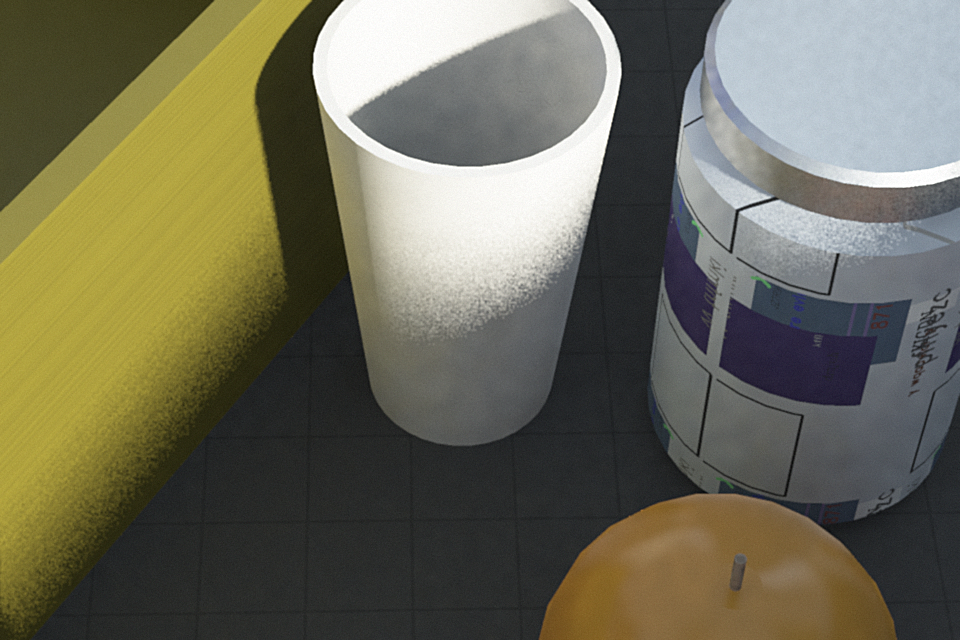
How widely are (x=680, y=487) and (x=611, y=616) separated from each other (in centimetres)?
10.3

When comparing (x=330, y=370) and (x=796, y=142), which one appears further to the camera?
(x=330, y=370)

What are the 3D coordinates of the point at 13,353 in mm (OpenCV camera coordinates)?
(-95, 7, 468)

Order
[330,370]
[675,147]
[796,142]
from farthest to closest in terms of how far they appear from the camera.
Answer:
[675,147] > [330,370] > [796,142]

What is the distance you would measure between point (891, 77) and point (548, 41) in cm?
8.6

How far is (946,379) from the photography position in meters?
0.522

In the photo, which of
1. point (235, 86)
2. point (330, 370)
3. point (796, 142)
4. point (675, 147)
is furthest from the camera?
point (675, 147)

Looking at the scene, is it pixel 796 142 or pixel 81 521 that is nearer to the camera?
pixel 796 142

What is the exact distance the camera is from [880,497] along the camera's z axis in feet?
1.796

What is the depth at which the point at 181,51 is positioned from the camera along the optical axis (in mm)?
486

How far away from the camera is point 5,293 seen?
455 millimetres

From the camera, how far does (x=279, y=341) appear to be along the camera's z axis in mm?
585

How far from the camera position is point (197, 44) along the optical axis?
1.598 ft

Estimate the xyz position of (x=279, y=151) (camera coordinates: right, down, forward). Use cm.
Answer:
(-4.7, -4.0, 53.6)

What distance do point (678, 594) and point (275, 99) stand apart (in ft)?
0.491

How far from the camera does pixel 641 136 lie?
63.7 cm

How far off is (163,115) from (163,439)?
3.95 inches

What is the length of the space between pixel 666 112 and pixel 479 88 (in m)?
0.113

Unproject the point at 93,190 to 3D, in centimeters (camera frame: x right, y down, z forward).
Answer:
(-7.9, -2.6, 46.8)

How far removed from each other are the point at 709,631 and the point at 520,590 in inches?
3.74

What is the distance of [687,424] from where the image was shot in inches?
21.45

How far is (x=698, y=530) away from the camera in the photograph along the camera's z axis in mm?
472

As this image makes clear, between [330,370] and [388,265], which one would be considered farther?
[330,370]
